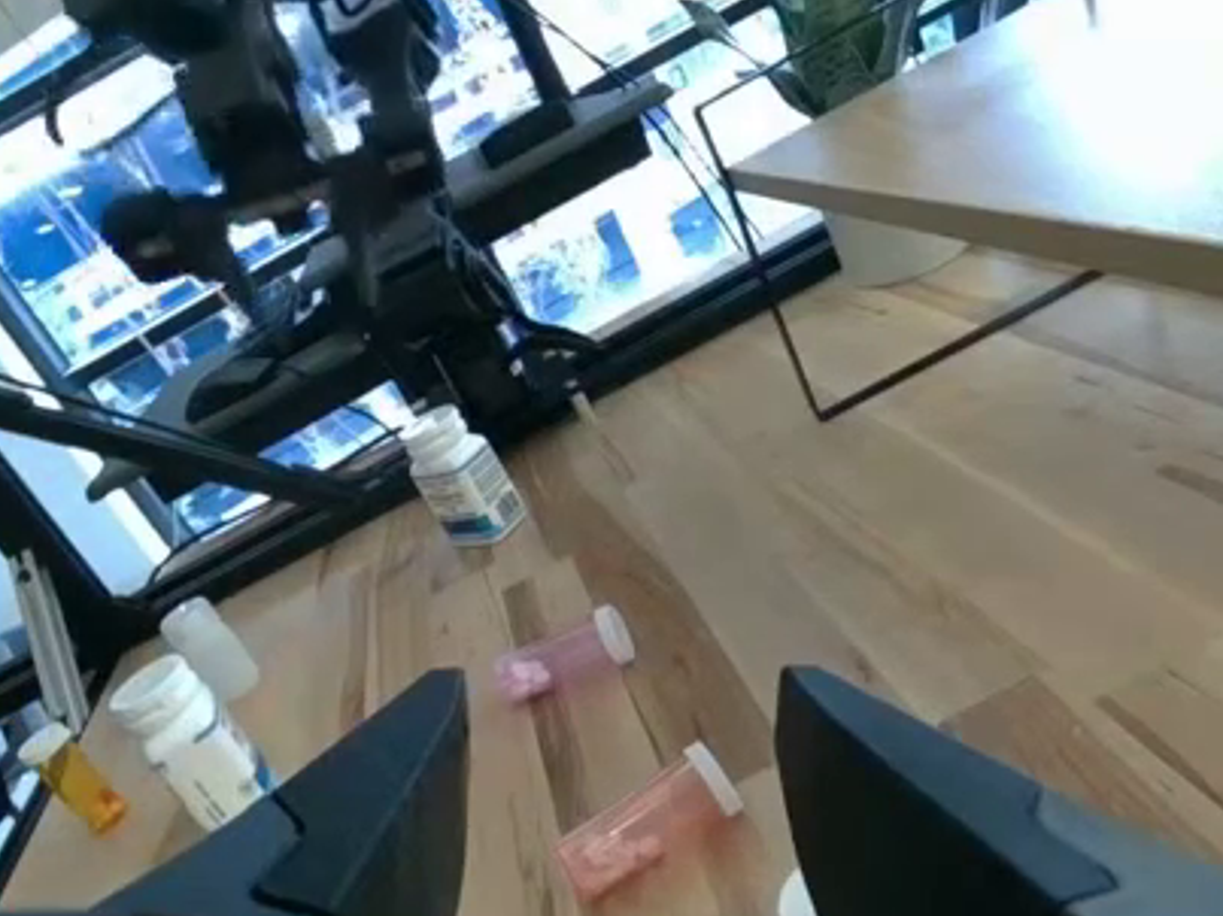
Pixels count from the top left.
<question>Which would a lidar pulse from the camera bounce back from later: the small white bottle @ [459, 477] or the round white cap @ [702, 762]?
Options: the round white cap | the small white bottle</question>
<answer>the small white bottle</answer>
<question>Putting the round white cap @ [702, 762] into the spot the small white bottle @ [459, 477] currently occupies means moving it which way in the image, left or right?
Options: right | left</question>
<answer>left</answer>
<question>Assuming the small white bottle @ [459, 477] and the round white cap @ [702, 762] were identical in real size, which would cover more pixels, the round white cap @ [702, 762] or the small white bottle @ [459, 477]?
Options: the round white cap | the small white bottle</question>
<answer>the round white cap</answer>
<question>From the camera's viewpoint, would 'go right of the round white cap @ [702, 762]' be a good hint for finding the small white bottle @ [459, 477]?
Options: yes | no</question>
<answer>no</answer>
